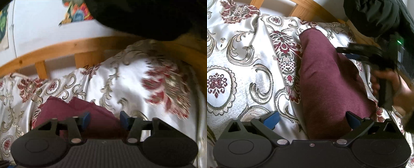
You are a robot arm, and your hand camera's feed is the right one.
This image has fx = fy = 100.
**Question:** Find the distance between the patterned satin bedspread at (x=243, y=62) and the camera. I need it in centimetres. A rough figure will do.
**Answer:** The range from the camera to the patterned satin bedspread at (x=243, y=62) is 14 centimetres.

**Question:** For the log: distance between the patterned satin bedspread at (x=243, y=62) and the spot at (x=257, y=107)? I need it in centimetres. A rough figure will do.
**Answer:** A string stretched from the patterned satin bedspread at (x=243, y=62) to the spot at (x=257, y=107) would measure 8 centimetres.

**Question:** So how far is the spot at (x=308, y=108) from the spot at (x=264, y=30)? I need it in centimetres. A rough figure will do.
**Answer:** The real-world distance between the spot at (x=308, y=108) and the spot at (x=264, y=30) is approximately 19 centimetres.

